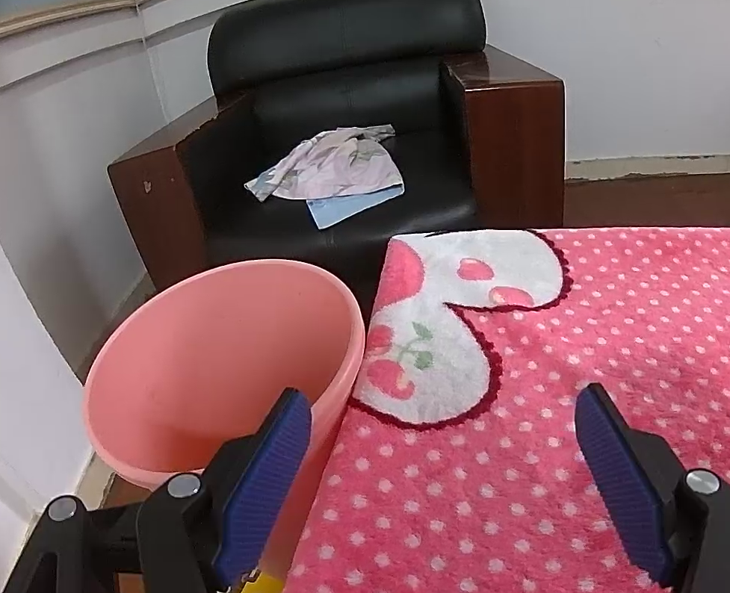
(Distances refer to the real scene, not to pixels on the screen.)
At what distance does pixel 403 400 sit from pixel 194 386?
8.96 inches

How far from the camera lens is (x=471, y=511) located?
0.710ft

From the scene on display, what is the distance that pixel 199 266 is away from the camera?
0.951 m

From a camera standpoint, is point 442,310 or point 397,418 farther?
point 442,310

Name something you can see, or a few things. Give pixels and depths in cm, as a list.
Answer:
- bin (211,366): 41.8 cm

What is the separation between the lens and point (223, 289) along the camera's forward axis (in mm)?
407

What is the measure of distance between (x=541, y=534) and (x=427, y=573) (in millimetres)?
60

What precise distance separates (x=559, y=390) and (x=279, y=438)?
0.217 m

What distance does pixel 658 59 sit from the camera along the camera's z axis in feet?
3.988

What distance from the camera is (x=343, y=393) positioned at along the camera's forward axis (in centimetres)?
27.0

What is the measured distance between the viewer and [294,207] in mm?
907

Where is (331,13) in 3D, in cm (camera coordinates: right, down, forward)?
(-12.6, -79.2, 113.2)

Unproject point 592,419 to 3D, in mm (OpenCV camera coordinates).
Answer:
(55, 31, 101)

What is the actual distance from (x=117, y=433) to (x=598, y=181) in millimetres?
1683

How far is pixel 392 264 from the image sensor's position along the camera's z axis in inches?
15.88

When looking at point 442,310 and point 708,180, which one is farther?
point 708,180

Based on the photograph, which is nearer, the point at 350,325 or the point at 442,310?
the point at 350,325

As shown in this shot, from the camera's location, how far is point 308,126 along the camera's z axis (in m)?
1.204
